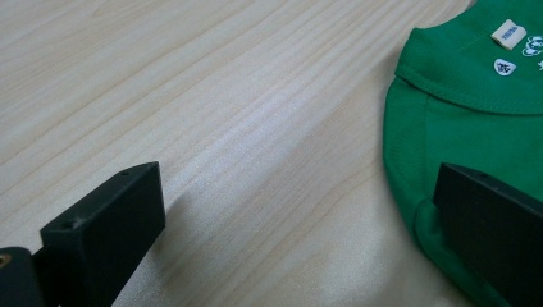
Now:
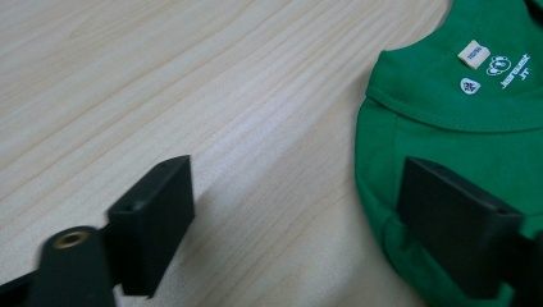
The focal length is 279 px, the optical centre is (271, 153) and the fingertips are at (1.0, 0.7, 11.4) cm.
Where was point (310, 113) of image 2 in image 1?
[336, 92]
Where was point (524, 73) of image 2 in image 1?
out of view
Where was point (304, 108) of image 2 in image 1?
[330, 87]
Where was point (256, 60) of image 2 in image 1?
[280, 40]
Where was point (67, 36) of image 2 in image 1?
[90, 15]
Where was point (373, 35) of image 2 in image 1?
[401, 14]
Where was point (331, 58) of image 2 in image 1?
[356, 37]
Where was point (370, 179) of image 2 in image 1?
[399, 161]
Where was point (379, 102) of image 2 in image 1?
[410, 82]
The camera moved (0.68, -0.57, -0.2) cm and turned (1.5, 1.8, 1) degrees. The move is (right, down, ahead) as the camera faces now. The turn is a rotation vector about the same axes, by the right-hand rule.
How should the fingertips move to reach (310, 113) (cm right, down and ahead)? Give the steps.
Same point in image 1: (336, 92)
Lens distortion: small
Without the rotation = (336, 92) rotated by (-1.5, -1.8, -1) degrees = (326, 99)
Shift in x = 326 - 310 = 16 px
Pixels from centre = 326 - 271 = 55 px
Depth = (focal length · move right - pixels from centre · move ahead) / shift = (279 · 0.68 - 55 · (-0.2)) / 16 = (189.72 - (-11)) / 16 = 200.72 / 16 = 12.5 cm
Right of the camera = (x - centre x) · depth / focal length = (310 - 271) · 12.5 / 279 = 1.7 cm
Down from the camera = (y - centre y) · depth / focal length = (113 - 153) · 12.5 / 279 = -1.8 cm
From the fingertips = (right, down, depth) - fingertips = (1.7, -1.8, 12.5) - (1.0, 0.7, 11.4) = (0.7, -2.5, 1.1) cm
Between the fingers? no
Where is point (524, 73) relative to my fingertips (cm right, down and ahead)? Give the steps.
Same point in image 1: out of view, so can't triangulate
Estimated depth ≈ 13.8 cm
Right of the camera = (x - centre x) · depth / focal length = (524 - 271) · 13.8 / 279 = 12.5 cm
Down from the camera = (y - centre y) · depth / focal length = (73 - 153) · 13.8 / 279 = -4.0 cm
From the fingertips = (right, down, depth) - fingertips = (12.5, -4.0, 13.8) - (1.0, 0.7, 11.4) = (11.5, -4.7, 2.4) cm
Between the fingers? no
